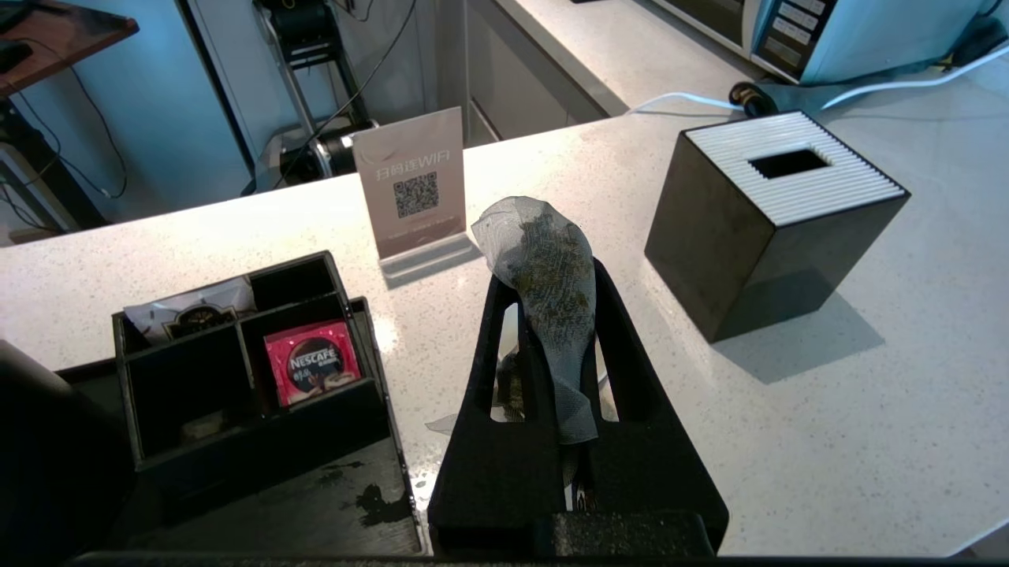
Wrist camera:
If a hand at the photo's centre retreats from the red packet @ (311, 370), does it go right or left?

right

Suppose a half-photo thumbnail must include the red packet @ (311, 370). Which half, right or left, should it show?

left

